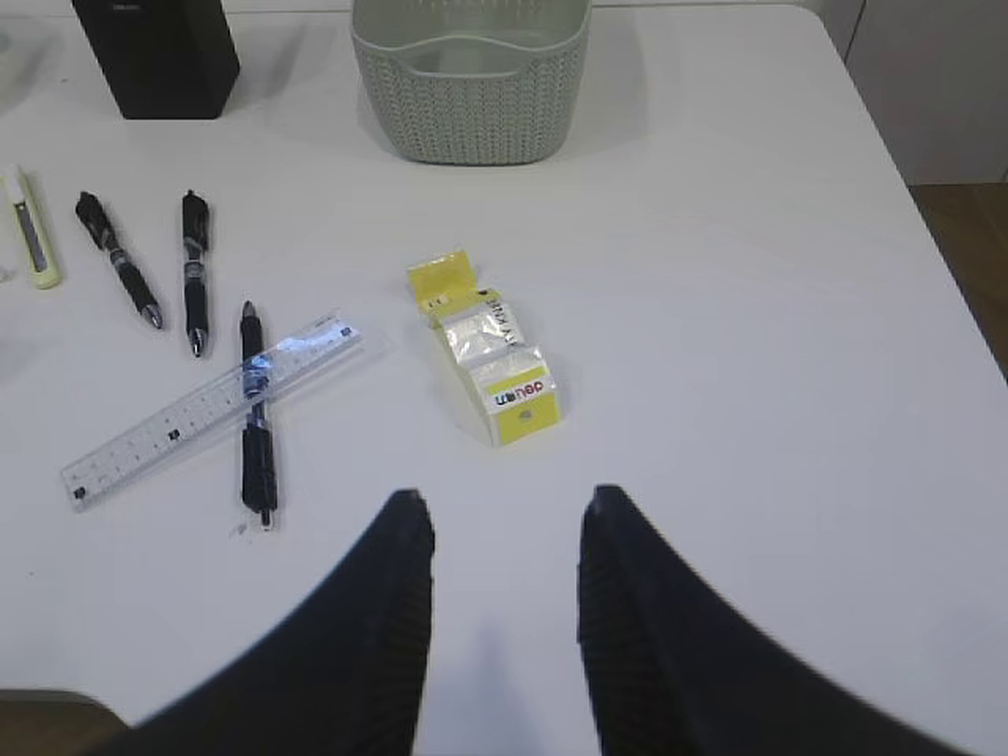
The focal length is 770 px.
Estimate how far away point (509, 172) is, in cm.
53.3
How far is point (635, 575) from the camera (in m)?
0.089
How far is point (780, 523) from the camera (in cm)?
36.4
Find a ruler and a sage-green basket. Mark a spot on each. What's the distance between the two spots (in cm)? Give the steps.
Ruler: pixel (317, 345), depth ≈ 41.8 cm
Sage-green basket: pixel (470, 79), depth ≈ 47.3 cm
Difference in the image plane ≈ 18.1 cm
Depth difference = 47.3 - 41.8 = 5.5 cm
Distance = sqrt(difference in the image plane^2 + depth difference^2) = sqrt(18.1^2 + 5.5^2) = 18.9 cm
